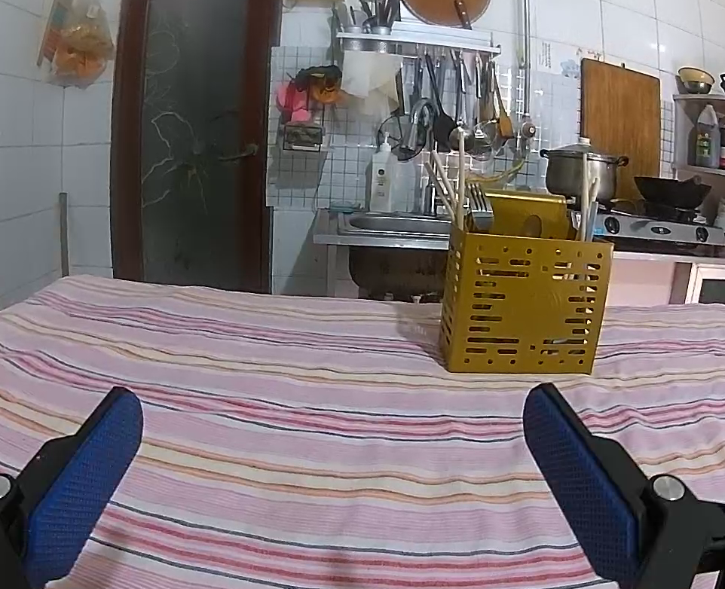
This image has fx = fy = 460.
(1) Need depth of the surface at (x=207, y=389) from the camera. Measure in meters.
Solution: 0.34 m
(2) Where in the image can you see any counter?
Solution: (x=293, y=459)
